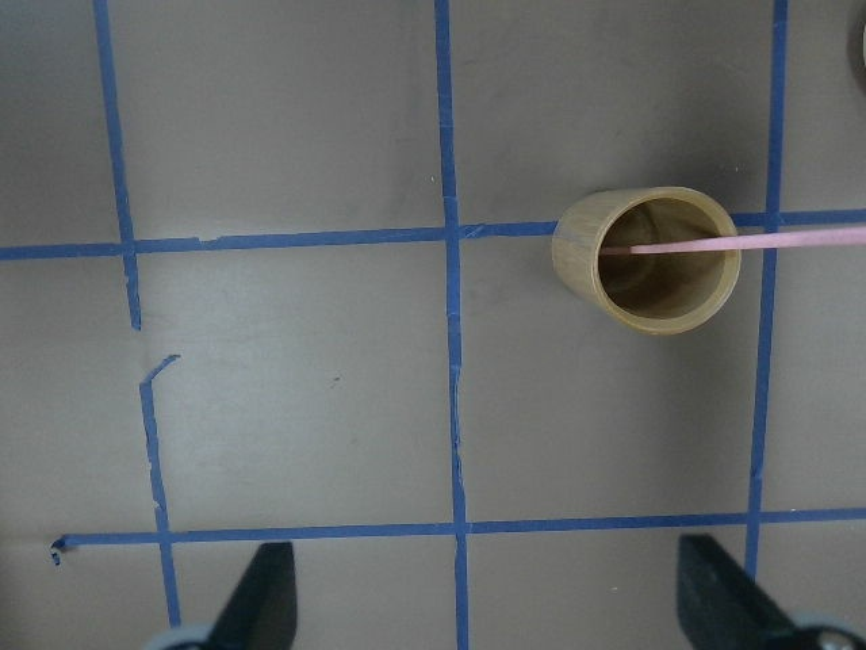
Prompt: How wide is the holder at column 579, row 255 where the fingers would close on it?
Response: 80 millimeters

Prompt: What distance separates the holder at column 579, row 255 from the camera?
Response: 376 millimeters

